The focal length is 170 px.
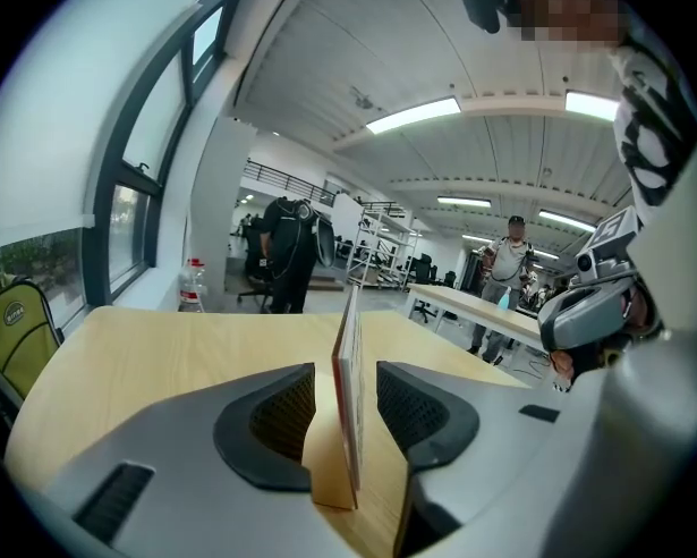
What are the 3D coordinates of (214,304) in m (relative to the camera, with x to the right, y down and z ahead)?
(-1.325, 0.251, 1.434)

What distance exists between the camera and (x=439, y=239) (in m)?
5.269

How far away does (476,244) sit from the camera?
16.131ft

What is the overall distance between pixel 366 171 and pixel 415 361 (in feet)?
13.889

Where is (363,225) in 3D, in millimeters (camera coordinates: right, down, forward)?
(356, -1300, 4028)

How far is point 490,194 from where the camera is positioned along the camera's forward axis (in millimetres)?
2723

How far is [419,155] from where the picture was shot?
101.47 inches

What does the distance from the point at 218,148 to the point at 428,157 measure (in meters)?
3.112

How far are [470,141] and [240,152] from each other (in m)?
2.883

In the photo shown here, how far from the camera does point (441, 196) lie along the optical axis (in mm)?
3350

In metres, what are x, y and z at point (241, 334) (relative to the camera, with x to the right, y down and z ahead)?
(-0.137, 0.071, 0.194)

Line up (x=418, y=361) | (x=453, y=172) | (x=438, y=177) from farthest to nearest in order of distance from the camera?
(x=438, y=177) > (x=453, y=172) > (x=418, y=361)

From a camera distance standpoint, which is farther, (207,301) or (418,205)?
(418,205)

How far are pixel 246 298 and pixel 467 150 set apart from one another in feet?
12.376

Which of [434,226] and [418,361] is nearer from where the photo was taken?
[418,361]

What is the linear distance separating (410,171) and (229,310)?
4.032 m

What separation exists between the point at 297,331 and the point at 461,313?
2.973ft

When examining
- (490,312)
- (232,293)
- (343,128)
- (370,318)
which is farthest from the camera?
(343,128)

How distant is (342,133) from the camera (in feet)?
8.097

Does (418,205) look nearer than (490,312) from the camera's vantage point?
No

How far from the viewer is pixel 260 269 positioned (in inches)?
65.81

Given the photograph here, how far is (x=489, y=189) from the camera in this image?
2.561 metres

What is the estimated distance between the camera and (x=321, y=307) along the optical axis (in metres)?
2.293
